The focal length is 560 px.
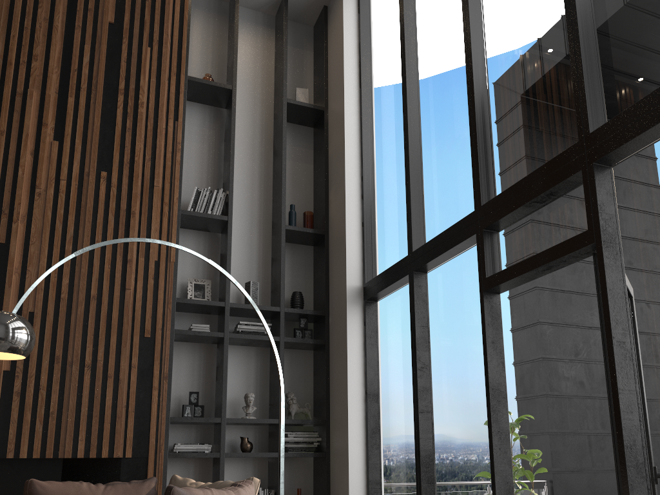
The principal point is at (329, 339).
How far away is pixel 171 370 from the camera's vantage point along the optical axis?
473cm

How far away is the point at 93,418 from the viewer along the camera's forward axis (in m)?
4.30

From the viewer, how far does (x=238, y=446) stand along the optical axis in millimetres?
5154

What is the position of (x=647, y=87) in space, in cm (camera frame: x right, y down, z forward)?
(143, -114, 255)

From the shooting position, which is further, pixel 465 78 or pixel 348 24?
pixel 348 24

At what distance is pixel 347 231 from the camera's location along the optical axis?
5.13 m

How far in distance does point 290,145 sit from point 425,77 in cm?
188

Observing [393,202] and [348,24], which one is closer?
[393,202]

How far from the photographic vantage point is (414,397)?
13.4 ft

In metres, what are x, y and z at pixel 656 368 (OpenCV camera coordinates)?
(1.39, 0.12, 2.41)

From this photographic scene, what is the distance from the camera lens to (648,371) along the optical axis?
8.01 ft

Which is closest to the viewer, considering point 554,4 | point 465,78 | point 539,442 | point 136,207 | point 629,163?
point 629,163

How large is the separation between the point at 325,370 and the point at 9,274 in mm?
2693

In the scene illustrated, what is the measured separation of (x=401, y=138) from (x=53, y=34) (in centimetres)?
305

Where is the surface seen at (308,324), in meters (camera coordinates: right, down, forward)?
(-0.22, -0.15, 5.64)

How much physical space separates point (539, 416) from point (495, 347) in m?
3.45

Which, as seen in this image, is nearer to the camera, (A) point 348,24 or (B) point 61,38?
(B) point 61,38

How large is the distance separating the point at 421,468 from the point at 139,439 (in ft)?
7.14

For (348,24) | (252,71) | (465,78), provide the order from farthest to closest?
1. (252,71)
2. (348,24)
3. (465,78)

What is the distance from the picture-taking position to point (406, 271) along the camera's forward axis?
4.34 meters

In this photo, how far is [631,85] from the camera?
104 inches

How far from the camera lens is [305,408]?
5.30 meters

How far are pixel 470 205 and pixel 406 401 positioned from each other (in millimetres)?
1558
